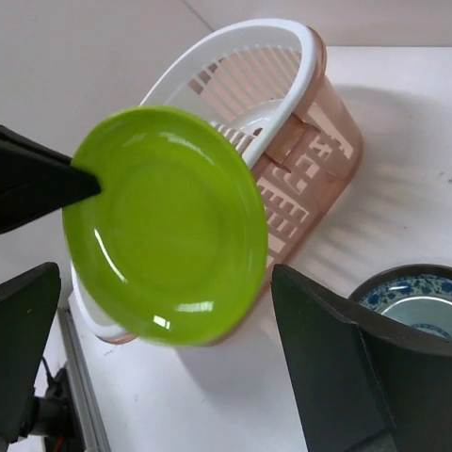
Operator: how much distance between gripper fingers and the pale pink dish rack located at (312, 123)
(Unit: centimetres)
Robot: 25.1
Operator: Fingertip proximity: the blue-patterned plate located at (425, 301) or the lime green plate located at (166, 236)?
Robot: lime green plate
